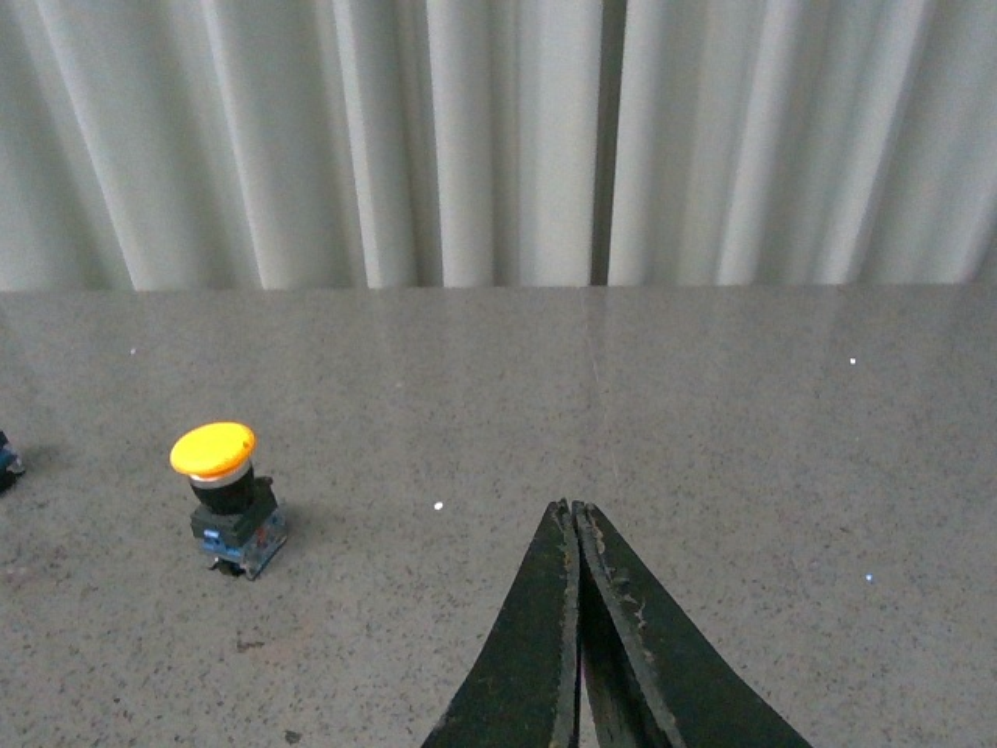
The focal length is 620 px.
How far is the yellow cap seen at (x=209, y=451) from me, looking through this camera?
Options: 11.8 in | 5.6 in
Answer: 11.8 in
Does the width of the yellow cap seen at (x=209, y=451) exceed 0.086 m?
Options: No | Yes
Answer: No
